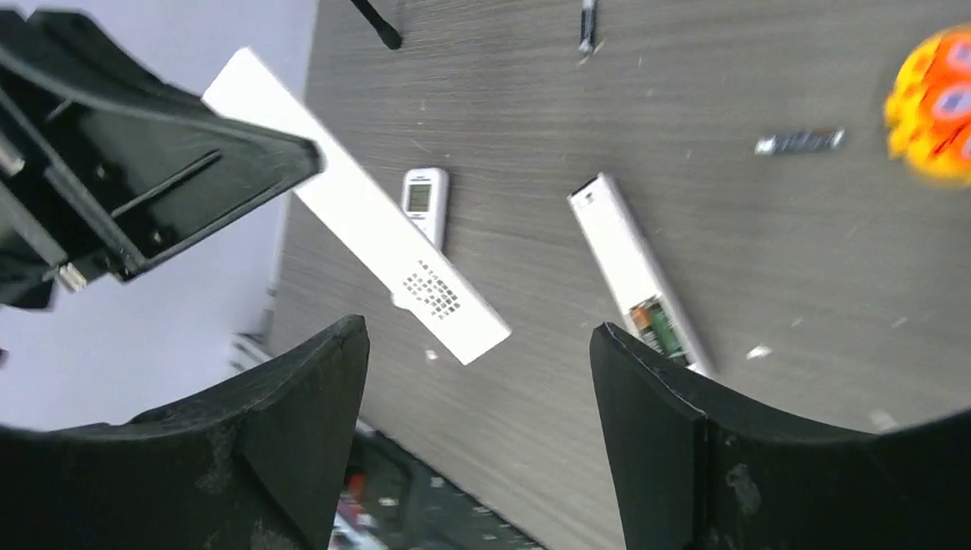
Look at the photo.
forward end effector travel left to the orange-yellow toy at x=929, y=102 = 12.0 centimetres.
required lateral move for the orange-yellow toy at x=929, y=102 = Right.
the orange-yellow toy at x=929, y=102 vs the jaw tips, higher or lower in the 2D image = Higher.
